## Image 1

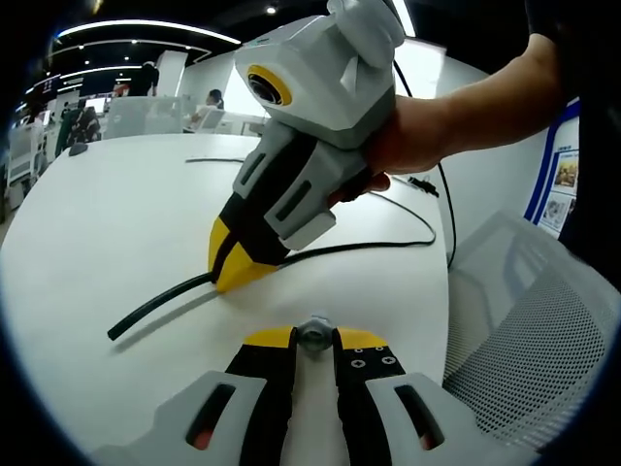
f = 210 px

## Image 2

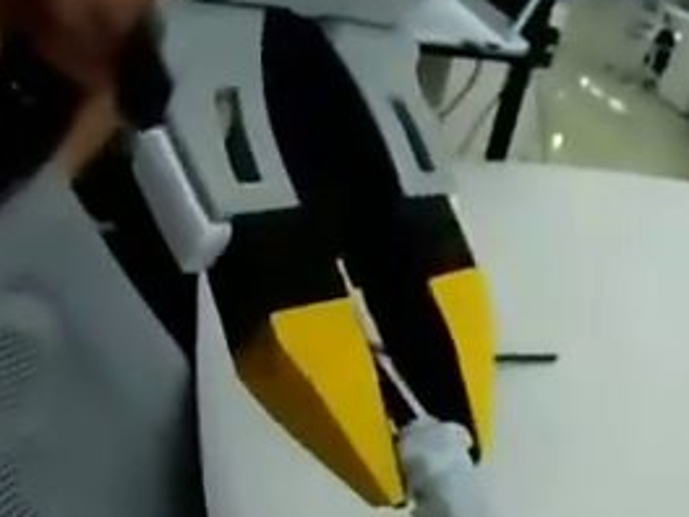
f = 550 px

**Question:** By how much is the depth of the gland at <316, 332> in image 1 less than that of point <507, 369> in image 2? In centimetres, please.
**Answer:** 26.6cm

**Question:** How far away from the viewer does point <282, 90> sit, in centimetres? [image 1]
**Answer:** 7.6cm

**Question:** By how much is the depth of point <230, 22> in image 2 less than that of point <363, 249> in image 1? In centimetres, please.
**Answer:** 14.8cm

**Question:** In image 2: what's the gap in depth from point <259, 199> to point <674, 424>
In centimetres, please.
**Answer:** 23.1cm

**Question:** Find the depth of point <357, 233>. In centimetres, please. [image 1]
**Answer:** 31.7cm

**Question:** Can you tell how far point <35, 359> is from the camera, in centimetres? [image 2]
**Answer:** 23.6cm

